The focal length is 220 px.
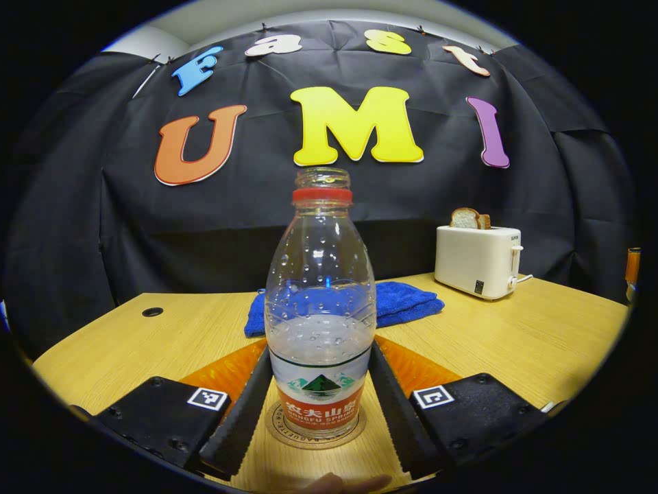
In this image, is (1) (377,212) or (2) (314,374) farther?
(1) (377,212)

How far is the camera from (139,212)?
44.4 centimetres

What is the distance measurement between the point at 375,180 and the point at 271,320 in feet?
1.572

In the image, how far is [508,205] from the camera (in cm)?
49.7

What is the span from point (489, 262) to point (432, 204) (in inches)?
9.63

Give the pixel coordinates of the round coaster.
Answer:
[315, 444]

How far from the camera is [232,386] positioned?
0.249ft

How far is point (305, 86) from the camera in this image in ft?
1.479

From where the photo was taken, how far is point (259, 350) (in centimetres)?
11.6

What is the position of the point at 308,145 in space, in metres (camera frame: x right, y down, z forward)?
(-0.049, -0.276, 0.474)

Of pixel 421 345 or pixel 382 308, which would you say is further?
pixel 382 308

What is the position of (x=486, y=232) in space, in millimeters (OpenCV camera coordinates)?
(305, -33, 342)

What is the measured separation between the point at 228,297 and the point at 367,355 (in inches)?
18.08

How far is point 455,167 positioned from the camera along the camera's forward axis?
0.521m

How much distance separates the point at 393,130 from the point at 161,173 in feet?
2.128

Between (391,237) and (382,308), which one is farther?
(391,237)

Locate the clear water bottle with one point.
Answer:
(320,309)

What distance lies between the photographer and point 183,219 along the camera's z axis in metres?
0.464

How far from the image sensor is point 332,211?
0.332 feet
